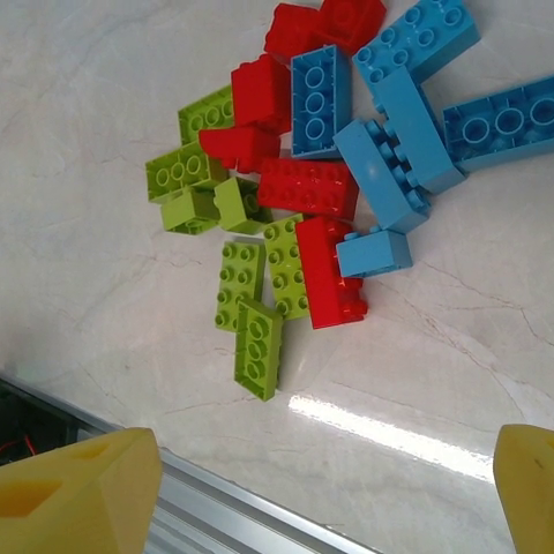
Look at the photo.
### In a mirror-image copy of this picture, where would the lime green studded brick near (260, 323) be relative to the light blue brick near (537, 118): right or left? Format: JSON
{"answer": "right"}

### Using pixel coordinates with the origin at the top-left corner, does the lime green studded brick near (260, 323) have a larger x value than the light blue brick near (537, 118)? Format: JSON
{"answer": "no"}

